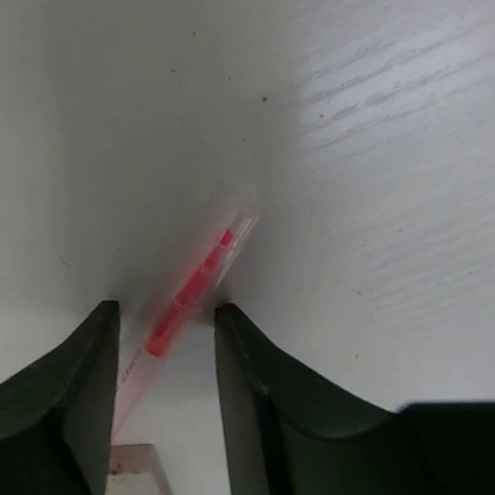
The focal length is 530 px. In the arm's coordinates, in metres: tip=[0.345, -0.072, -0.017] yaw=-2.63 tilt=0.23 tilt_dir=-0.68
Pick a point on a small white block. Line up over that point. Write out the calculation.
Small white block: at (136, 487)
Going straight down, the gripper lands at: (165, 308)
Offset right in the image ≈ -0.010 m
Offset up in the image ≈ -0.081 m
Image right, in the arm's axes = (cos(yaw), sin(yaw)) = (cos(-2.63), sin(-2.63)) = (-0.872, -0.490)
Image up, in the arm's axes = (-sin(yaw), cos(yaw)) = (0.490, -0.872)
Move = offset right * image right + offset up * image up = -0.010 * (-0.872, -0.490) + (-0.081) * (0.490, -0.872) = (-0.031, 0.076) m
Goal = tip + move = (0.345, -0.072) + (-0.031, 0.076) = (0.314, 0.004) m
Distance to move = sqrt((-0.031)^2 + 0.076^2) = 0.082 m
Lined up already (within 0.02 m)? 0.082 >= 0.02, so no
